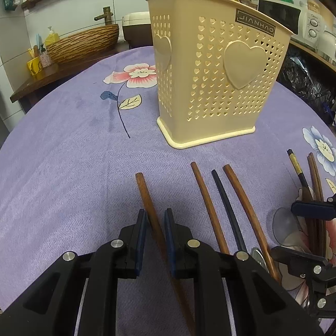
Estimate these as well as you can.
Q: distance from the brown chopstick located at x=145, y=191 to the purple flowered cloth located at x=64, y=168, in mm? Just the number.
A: 97
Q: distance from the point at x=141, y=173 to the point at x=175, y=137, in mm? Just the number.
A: 52
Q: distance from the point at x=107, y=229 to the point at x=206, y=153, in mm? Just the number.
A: 124
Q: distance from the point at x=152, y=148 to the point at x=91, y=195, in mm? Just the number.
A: 80
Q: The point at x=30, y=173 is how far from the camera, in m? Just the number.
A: 0.142
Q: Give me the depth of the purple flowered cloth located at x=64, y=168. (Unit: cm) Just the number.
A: 14.9
